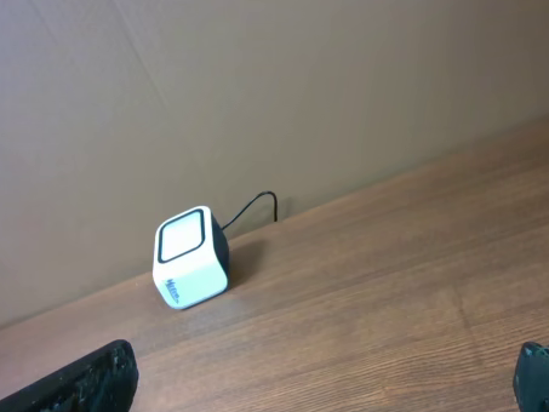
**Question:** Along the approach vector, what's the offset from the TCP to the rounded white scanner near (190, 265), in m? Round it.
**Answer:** 0.36 m

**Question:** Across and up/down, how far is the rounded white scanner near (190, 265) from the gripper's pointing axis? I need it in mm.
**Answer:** Left by 175 mm, down by 195 mm

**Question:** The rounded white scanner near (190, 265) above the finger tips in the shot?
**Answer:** Yes

